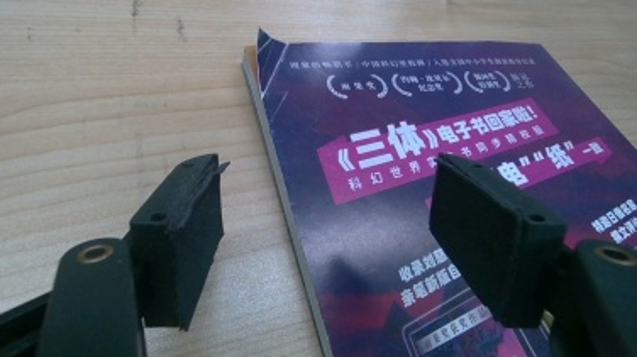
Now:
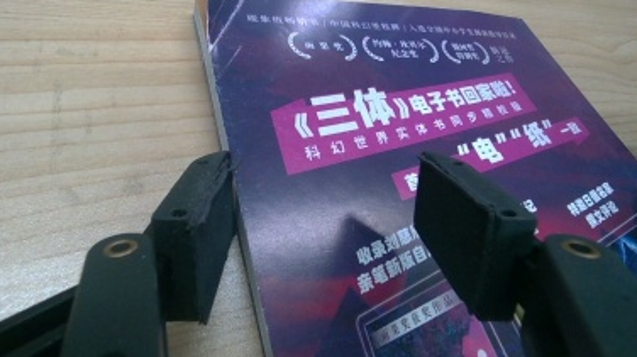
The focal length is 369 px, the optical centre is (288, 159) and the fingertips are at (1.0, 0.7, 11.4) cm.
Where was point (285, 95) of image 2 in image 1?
[328, 134]
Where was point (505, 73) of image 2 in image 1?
[526, 98]
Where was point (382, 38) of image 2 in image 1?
[409, 74]
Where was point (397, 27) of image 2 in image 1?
[422, 63]
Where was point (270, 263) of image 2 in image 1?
[326, 281]
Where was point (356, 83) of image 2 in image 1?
[389, 118]
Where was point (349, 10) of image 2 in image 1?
[378, 51]
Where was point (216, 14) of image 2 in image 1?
[264, 65]
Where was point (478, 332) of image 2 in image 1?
[512, 341]
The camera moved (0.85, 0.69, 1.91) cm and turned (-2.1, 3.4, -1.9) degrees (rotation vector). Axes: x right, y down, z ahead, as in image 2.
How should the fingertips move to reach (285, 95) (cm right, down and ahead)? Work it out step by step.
In image 1: (328, 134)
Lens distortion: small
With the camera's turn undone = (328, 134) rotated by (2.1, -3.4, 1.9) degrees = (307, 121)
Shift in y = 121 − 95 = 26 px
Pixels from centre = 121 − 159 = -38 px
Depth = (focal length × move down − pixels from centre × move ahead) ÷ shift = (369 × 0.69 − (-38) × 1.91) ÷ 26 = (254.61 − (-72.58)) ÷ 26 = 327.19 ÷ 26 = 12.6 cm
Right of the camera = (x − centre x) × depth ÷ focal length = (285 − 288) × 12.6 ÷ 369 = -0.1 cm
Down from the camera = (y − centre y) × depth ÷ focal length = (95 − 159) × 12.6 ÷ 369 = -2.2 cm
Offset = (right, down, depth) − fingertips = (-0.1, -2.2, 12.6) − (1.0, 0.7, 11.4) = (-1.1, -2.9, 1.2) cm
Would closing now pinch that exact spot? no
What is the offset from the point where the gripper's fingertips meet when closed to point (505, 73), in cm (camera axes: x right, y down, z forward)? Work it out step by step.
In image 1: (526, 98)
Lens distortion: small
With the camera's turn undone = (526, 98) rotated by (2.1, -3.4, 1.9) degrees = (499, 94)
Shift in y = 94 − 73 = 21 px
Pixels from centre = 94 − 159 = -65 px
Depth = (focal length × move down − pixels from centre × move ahead) ÷ shift = (369 × 0.69 − (-65) × 1.91) ÷ 21 = (254.61 − (-124.15)) ÷ 21 = 378.76 ÷ 21 = 18.0 cm
Right of the camera = (x − centre x) × depth ÷ focal length = (505 − 288) × 18.0 ÷ 369 = 10.6 cm
Down from the camera = (y − centre y) × depth ÷ focal length = (73 − 159) × 18.0 ÷ 369 = -4.2 cm
Offset = (right, down, depth) − fingertips = (10.6, -4.2, 18.0) − (1.0, 0.7, 11.4) = (9.6, -4.9, 6.6) cm
Would closing now pinch that exact spot? no
